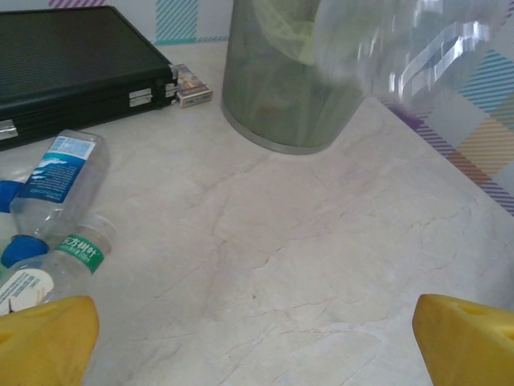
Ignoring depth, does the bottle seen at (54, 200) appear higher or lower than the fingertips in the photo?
higher

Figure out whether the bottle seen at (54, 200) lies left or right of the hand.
left

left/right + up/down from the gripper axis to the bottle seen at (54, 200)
left 18.3 cm, then down 6.0 cm

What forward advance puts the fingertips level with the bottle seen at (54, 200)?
about 18.9 cm

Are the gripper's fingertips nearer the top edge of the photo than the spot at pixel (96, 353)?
yes

